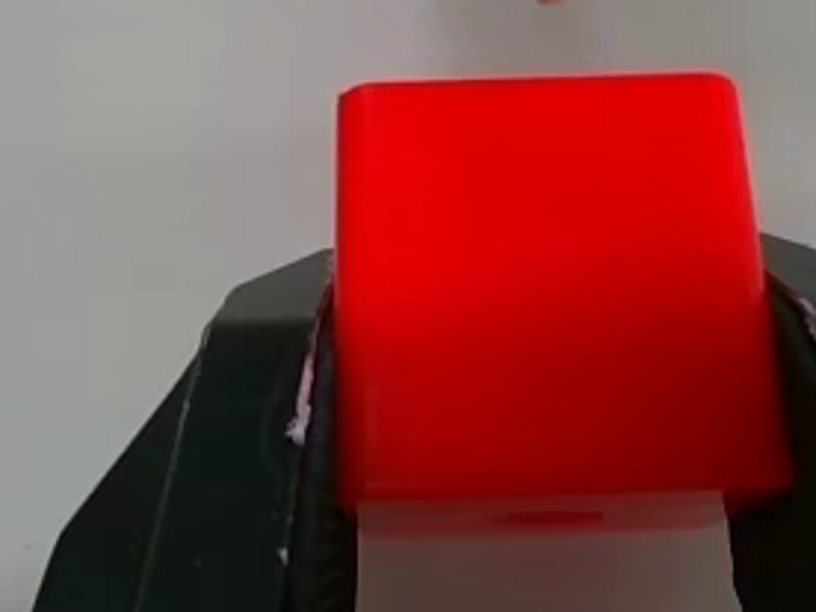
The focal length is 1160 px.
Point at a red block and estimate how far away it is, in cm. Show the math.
Position in the image: (551, 273)
Opposite edges: (338, 301), (764, 284)
Apparent size = √((764 − 338)² + (301 − 284)²) = 426 px
True size ≈ 2.8 cm
Depth = focal length × true size ÷ apparent size = 1160 × 2.8 ÷ 426 = 7.6 cm
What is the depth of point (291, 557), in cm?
6.1
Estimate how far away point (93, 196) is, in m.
0.112
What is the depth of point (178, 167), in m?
0.114
